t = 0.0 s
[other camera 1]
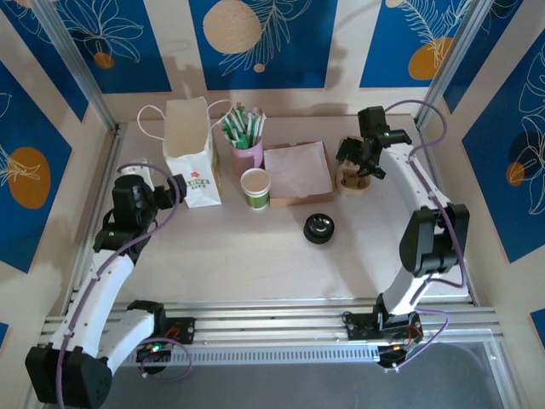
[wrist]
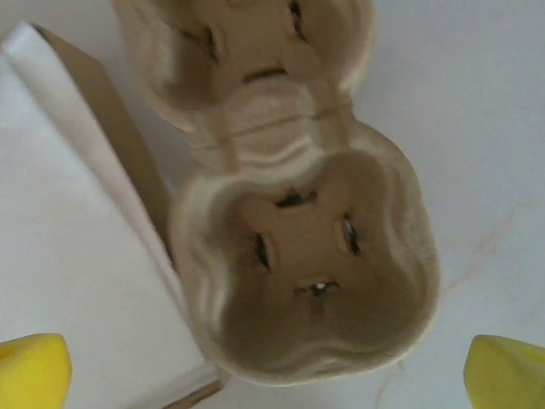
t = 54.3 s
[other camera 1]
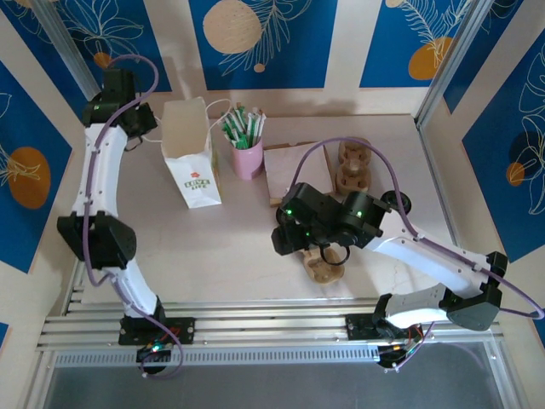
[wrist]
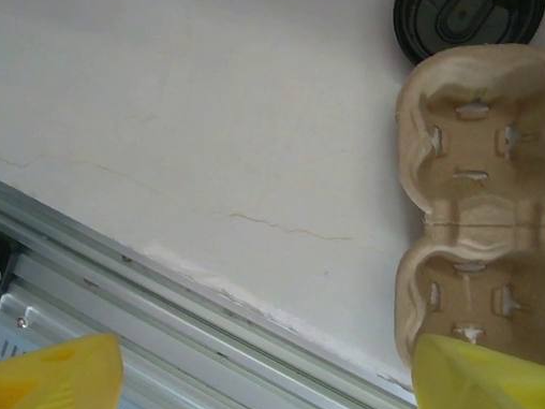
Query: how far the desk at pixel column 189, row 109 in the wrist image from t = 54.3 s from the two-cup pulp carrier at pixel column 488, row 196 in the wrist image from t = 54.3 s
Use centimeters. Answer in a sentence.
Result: The desk at pixel column 189, row 109 in the wrist image from t = 54.3 s and the two-cup pulp carrier at pixel column 488, row 196 in the wrist image from t = 54.3 s sit about 22.8 cm from each other.
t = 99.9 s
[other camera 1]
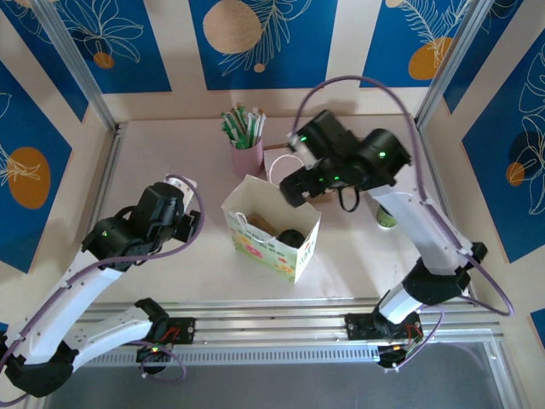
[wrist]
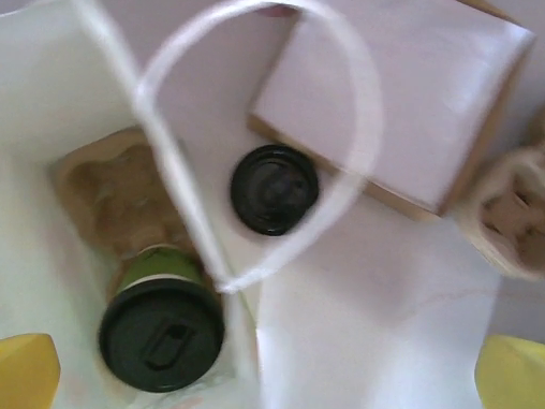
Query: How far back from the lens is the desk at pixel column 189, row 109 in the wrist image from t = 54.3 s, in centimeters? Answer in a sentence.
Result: The camera is separated from the desk at pixel column 189, row 109 in the wrist image from t = 54.3 s by 34.1 cm.
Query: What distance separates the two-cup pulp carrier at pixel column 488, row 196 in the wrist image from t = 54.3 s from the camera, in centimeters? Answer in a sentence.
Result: Looking through the camera, the two-cup pulp carrier at pixel column 488, row 196 in the wrist image from t = 54.3 s is about 25.9 cm away.
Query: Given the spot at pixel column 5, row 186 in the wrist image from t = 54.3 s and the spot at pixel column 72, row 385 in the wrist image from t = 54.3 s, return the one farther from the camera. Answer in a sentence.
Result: Of the spot at pixel column 5, row 186 in the wrist image from t = 54.3 s and the spot at pixel column 72, row 385 in the wrist image from t = 54.3 s, the camera is farther from the spot at pixel column 5, row 186 in the wrist image from t = 54.3 s.
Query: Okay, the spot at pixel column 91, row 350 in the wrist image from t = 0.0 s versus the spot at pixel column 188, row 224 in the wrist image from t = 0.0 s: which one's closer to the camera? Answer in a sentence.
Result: Comparing the spot at pixel column 91, row 350 in the wrist image from t = 0.0 s with the spot at pixel column 188, row 224 in the wrist image from t = 0.0 s, the nearer to the camera is the spot at pixel column 188, row 224 in the wrist image from t = 0.0 s.
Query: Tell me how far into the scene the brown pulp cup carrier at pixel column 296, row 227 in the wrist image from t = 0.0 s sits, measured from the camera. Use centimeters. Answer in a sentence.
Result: The brown pulp cup carrier at pixel column 296, row 227 in the wrist image from t = 0.0 s lies at roughly 21.3 cm from the camera.
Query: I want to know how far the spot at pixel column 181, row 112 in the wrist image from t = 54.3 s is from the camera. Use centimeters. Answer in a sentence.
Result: Relative to the camera, the spot at pixel column 181, row 112 in the wrist image from t = 54.3 s sits at a depth of 34.3 cm.
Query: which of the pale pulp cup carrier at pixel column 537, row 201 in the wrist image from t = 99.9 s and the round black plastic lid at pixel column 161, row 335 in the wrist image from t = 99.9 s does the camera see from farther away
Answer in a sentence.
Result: Between the pale pulp cup carrier at pixel column 537, row 201 in the wrist image from t = 99.9 s and the round black plastic lid at pixel column 161, row 335 in the wrist image from t = 99.9 s, the greater distance from the camera belongs to the pale pulp cup carrier.
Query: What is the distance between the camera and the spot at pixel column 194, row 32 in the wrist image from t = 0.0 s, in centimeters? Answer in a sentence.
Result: Measured from the camera, the spot at pixel column 194, row 32 in the wrist image from t = 0.0 s is 20.4 cm away.
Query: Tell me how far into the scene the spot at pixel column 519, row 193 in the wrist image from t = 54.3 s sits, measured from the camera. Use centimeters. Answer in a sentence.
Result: The distance from the camera to the spot at pixel column 519, row 193 in the wrist image from t = 54.3 s is 26.5 cm.
